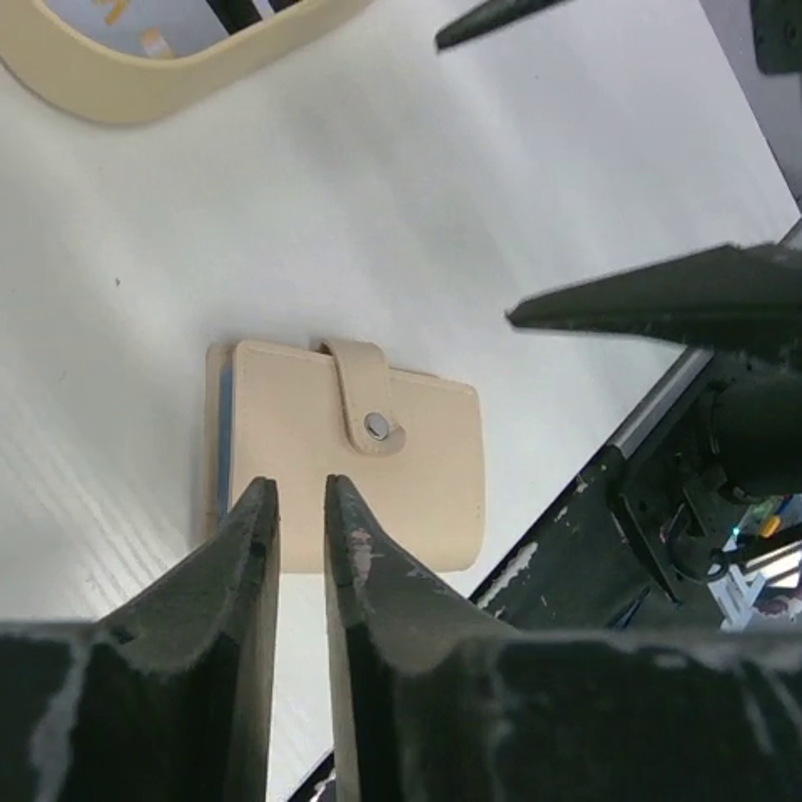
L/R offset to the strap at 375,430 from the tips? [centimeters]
right 2.5 centimetres

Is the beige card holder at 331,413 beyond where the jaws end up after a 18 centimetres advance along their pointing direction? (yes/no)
no

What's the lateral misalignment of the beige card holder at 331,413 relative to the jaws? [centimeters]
right 1.0 centimetres

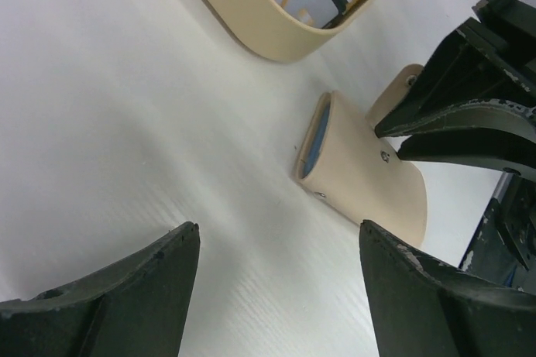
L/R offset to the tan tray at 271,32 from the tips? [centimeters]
left 0.3 centimetres

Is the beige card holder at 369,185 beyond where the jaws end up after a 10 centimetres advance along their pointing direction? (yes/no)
no

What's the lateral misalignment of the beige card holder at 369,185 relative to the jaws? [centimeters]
right 5.8 centimetres

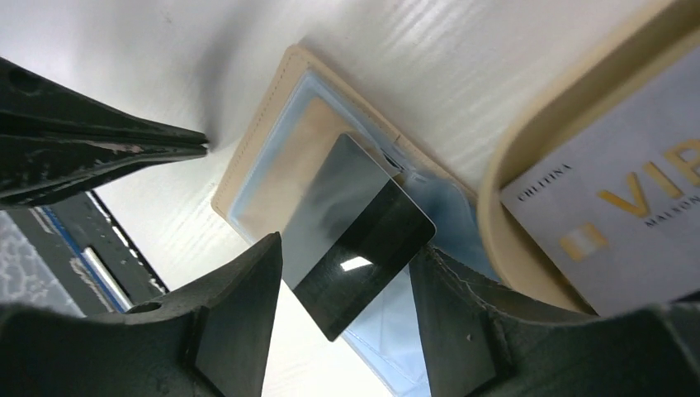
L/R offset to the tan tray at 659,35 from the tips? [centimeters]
right 8.4 centimetres

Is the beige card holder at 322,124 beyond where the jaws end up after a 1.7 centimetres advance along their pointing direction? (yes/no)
yes

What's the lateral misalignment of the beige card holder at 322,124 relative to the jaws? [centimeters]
left 0.9 centimetres

